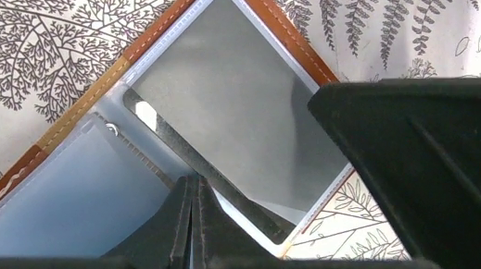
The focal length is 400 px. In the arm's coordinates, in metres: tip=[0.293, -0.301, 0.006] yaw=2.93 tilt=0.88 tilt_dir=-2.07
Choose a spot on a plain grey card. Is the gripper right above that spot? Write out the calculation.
Plain grey card: at (221, 85)
Spot straight below the gripper: (189, 183)
Gap right in the picture ≈ 0.011 m
Gap up in the picture ≈ 0.037 m
Picture right, in the arm's axes = (cos(yaw), sin(yaw)) = (cos(2.93), sin(2.93)) = (-0.978, 0.210)
Picture up, in the arm's axes = (-sin(yaw), cos(yaw)) = (-0.210, -0.978)
Move = gap right × picture right + gap up × picture up = 0.011 × (-0.978, 0.210) + 0.037 × (-0.210, -0.978) = (-0.019, -0.034) m
Target = tip + move = (0.293, -0.301) + (-0.019, -0.034) = (0.274, -0.335) m
Distance to move = √((-0.019)² + (-0.034)²) = 0.039 m
Lined up (within 0.02 m)? 0.039 ≥ 0.02, so no
